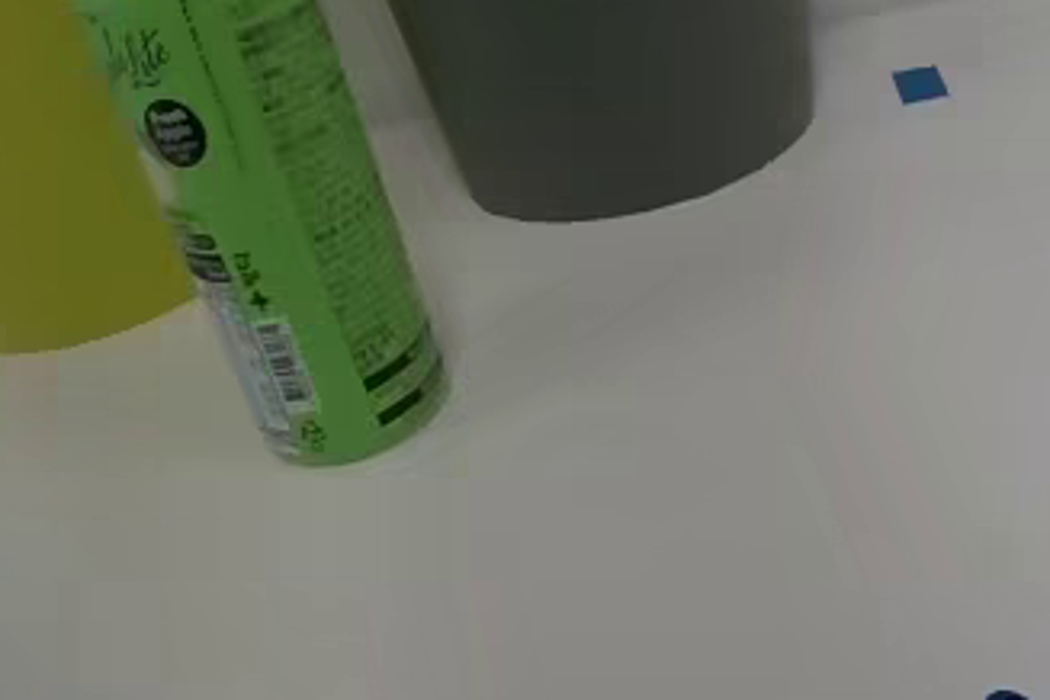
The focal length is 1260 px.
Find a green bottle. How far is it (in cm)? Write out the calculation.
Location: (223, 59)
Endpoints: (139, 142), (338, 61)
Span in the image = √((338 − 139)² + (142 − 61)²) = 215 px
Actual span ≈ 6.0 cm
Distance from the camera = focal length × actual span / span in the image = 1260 × 6.0 / 215 = 35.2 cm
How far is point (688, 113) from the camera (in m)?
0.477
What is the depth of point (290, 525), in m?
0.378
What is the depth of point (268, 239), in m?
0.355
